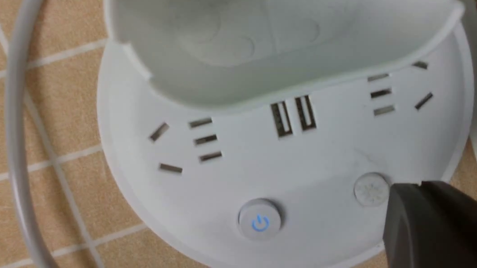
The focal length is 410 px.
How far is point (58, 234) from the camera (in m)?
0.178
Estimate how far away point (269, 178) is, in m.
0.149
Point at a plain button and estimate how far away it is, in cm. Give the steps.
Position in the image: (370, 189)
Edges: (369, 206), (373, 172)
Apparent size = √((373 - 369)² + (206 - 172)²) = 34 px
True size ≈ 1.4 cm
Depth = focal length · true size / apparent size = 410 · 1.4 / 34 = 16.9 cm
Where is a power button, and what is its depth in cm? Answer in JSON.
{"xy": [259, 220], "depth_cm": 14.9}
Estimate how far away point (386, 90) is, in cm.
14.8
